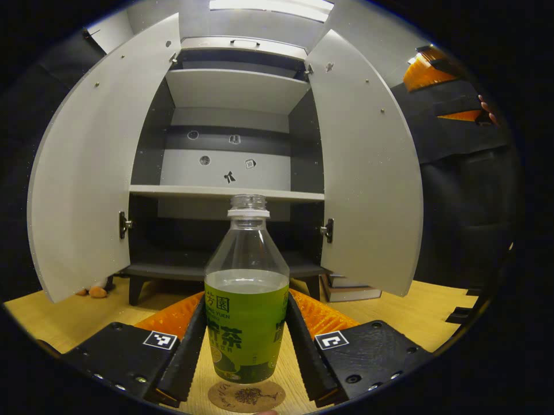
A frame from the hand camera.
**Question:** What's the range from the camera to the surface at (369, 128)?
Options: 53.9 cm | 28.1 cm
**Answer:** 28.1 cm

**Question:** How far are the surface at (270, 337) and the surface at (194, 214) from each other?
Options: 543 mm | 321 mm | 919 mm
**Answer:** 543 mm

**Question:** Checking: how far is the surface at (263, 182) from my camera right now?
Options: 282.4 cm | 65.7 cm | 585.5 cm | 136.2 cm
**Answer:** 65.7 cm

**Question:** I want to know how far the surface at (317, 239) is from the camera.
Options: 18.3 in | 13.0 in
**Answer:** 18.3 in

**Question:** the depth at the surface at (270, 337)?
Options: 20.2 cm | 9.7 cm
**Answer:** 9.7 cm

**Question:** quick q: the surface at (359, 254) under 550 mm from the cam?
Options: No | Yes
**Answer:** Yes

